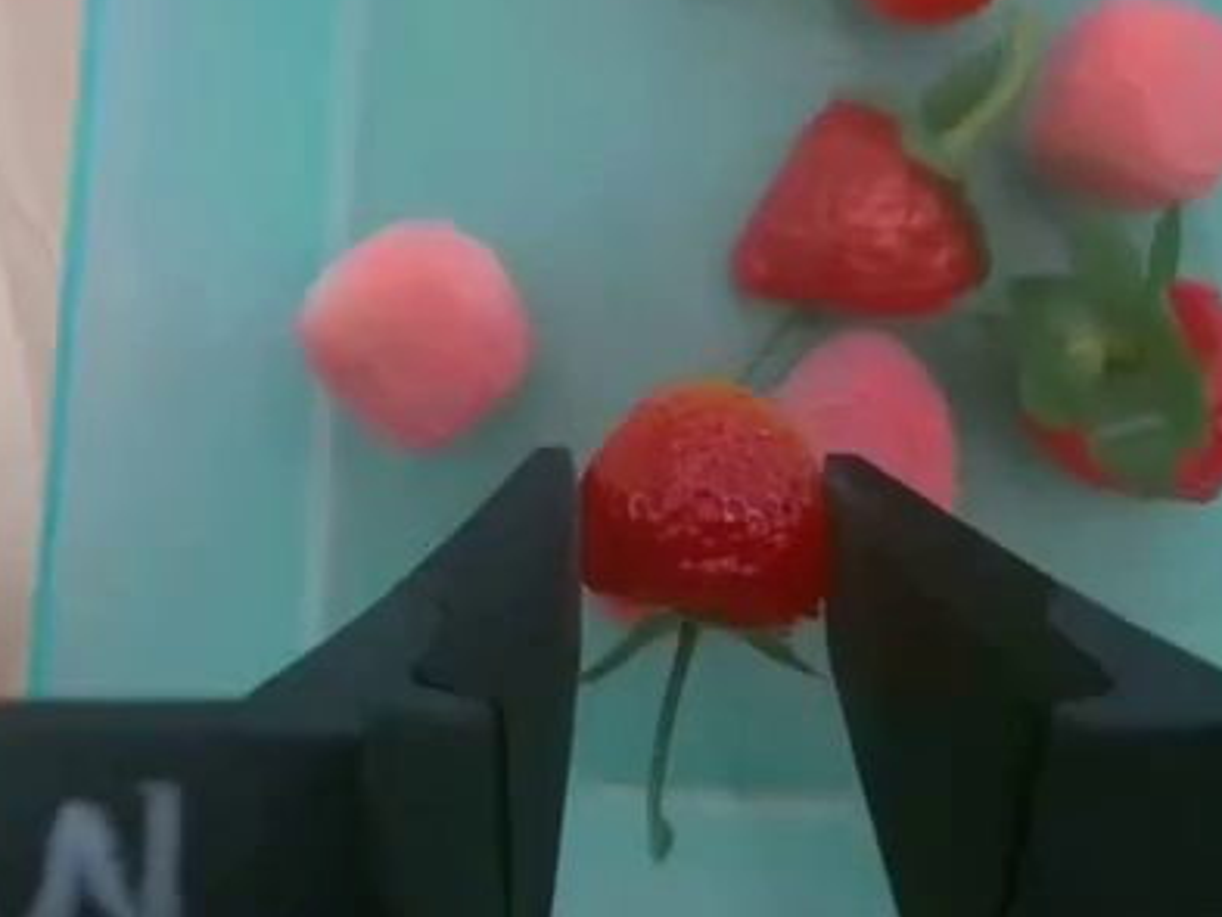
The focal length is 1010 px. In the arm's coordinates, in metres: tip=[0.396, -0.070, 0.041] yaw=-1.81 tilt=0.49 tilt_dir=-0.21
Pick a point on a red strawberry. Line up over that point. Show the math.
Red strawberry: pixel (704, 502)
Where the gripper would land: (697, 526)
Gap right in the image ≈ -0.001 m
Gap up in the image ≈ 0.003 m
Image right, in the arm's axes = (cos(yaw), sin(yaw)) = (cos(-1.81), sin(-1.81)) = (-0.237, -0.972)
Image up, in the arm's axes = (-sin(yaw), cos(yaw)) = (0.972, -0.237)
Move = gap right × image right + gap up × image up = -0.001 × (-0.237, -0.972) + 0.003 × (0.972, -0.237) = (0.003, 0.000) m
Target = tip + move = (0.396, -0.070) + (0.003, 0.000) = (0.399, -0.070) m
Length of the move = √(0.003² + 0.000²) = 0.003 m
Lined up before the move (within 0.02 m)? 0.003 < 0.02, so yes
